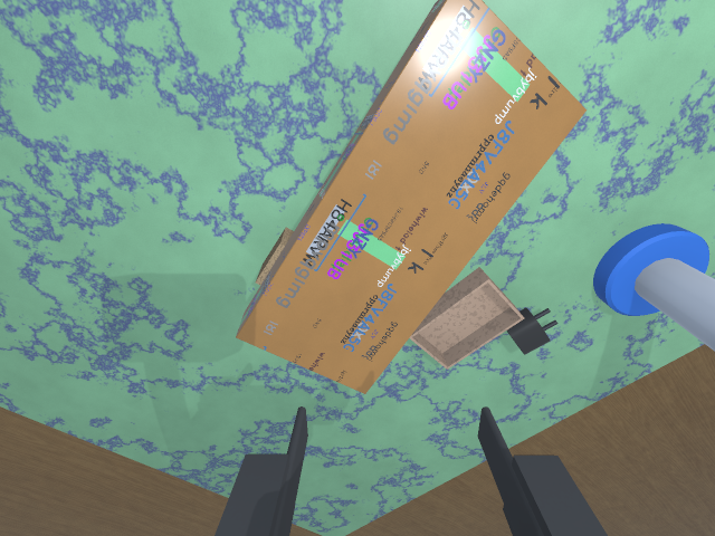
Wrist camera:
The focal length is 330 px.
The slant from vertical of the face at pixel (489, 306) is 90 degrees.
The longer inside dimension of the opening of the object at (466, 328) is 3.4 inches.
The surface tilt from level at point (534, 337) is 0 degrees.
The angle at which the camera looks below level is 60 degrees.
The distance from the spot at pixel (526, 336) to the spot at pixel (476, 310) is 2.0 inches.
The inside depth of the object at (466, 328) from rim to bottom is 0.8 inches.
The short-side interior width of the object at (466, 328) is 2.2 inches.
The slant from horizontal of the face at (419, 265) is 10 degrees.
